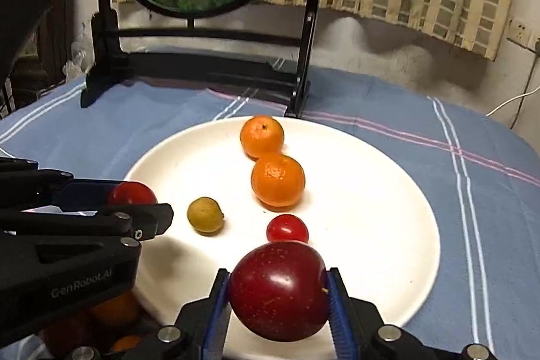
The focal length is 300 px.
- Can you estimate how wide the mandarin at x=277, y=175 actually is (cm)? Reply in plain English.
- I'd say 4.5cm.
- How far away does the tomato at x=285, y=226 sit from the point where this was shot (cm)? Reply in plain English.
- I'd say 20.7cm.
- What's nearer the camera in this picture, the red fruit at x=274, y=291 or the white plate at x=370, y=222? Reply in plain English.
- Looks like the red fruit.
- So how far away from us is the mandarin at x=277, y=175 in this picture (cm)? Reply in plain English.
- Looks like 23.7cm.
